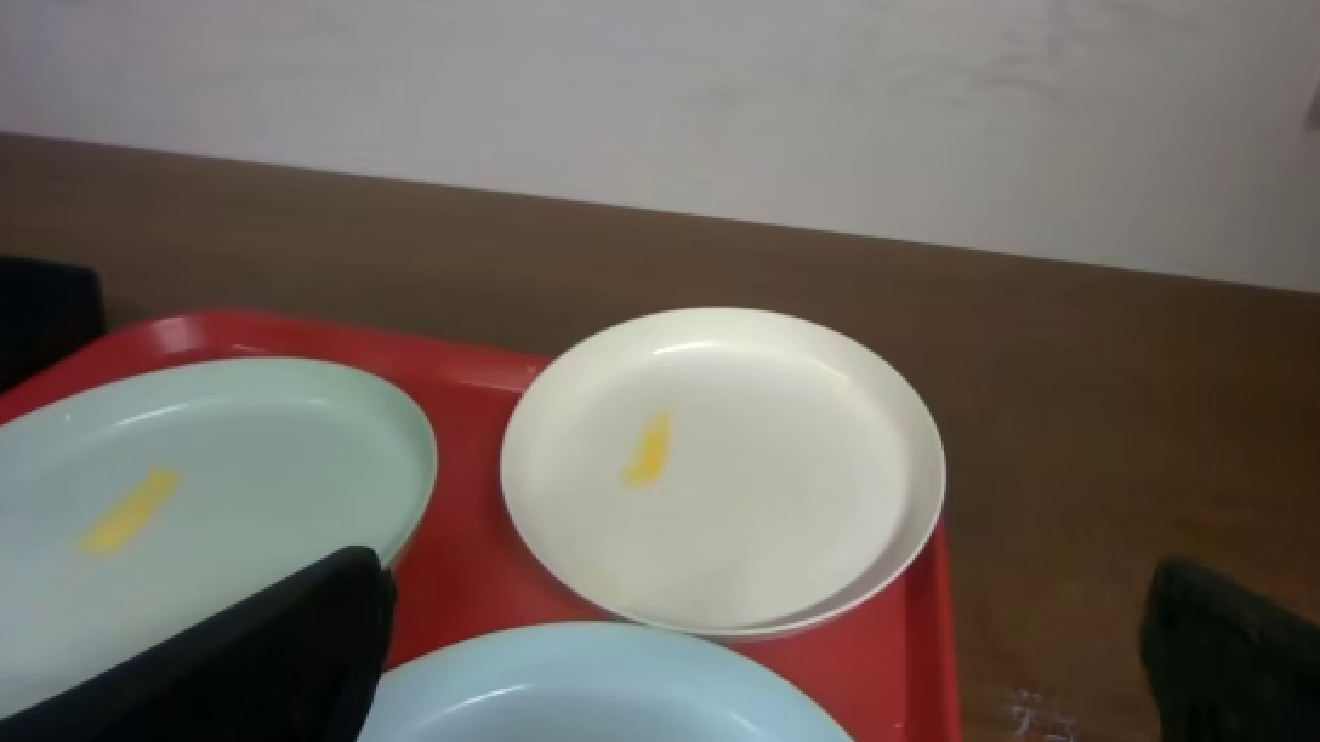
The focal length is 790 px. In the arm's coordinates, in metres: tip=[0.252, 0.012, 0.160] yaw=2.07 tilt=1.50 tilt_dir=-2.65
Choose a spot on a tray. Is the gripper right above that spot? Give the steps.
Tray: at (869, 665)
Going straight down, the gripper lands: below the image
Gap right in the image ≈ 0.052 m
Gap up in the image ≈ 0.118 m
Image right, in the arm's axes = (cos(yaw), sin(yaw)) = (cos(2.07), sin(2.07)) = (-0.479, 0.878)
Image up, in the arm's axes = (-sin(yaw), cos(yaw)) = (-0.878, -0.479)
Move = gap right × image right + gap up × image up = 0.052 × (-0.479, 0.878) + 0.118 × (-0.878, -0.479) = (-0.129, -0.011) m
New position = tip + move = (0.252, 0.012) + (-0.129, -0.011) = (0.123, 0.001) m
Length of the move = √((-0.129)² + (-0.011)²) = 0.129 m
Lined up (within 0.02 m)? 0.129 ≥ 0.02, so no
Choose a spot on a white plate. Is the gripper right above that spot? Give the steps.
White plate: at (729, 539)
Going straight down, the gripper lands: below the image
Gap right in the image ≈ -0.001 m
Gap up in the image ≈ 0.169 m
Image right, in the arm's axes = (cos(yaw), sin(yaw)) = (cos(2.07), sin(2.07)) = (-0.479, 0.878)
Image up, in the arm's axes = (-sin(yaw), cos(yaw)) = (-0.878, -0.479)
Move = gap right × image right + gap up × image up = -0.001 × (-0.479, 0.878) + 0.169 × (-0.878, -0.479) = (-0.148, -0.082) m
New position = tip + move = (0.252, 0.012) + (-0.148, -0.082) = (0.104, -0.070) m
Length of the move = √((-0.148)² + (-0.082)²) = 0.169 m
Lined up (within 0.02 m)? 0.169 ≥ 0.02, so no
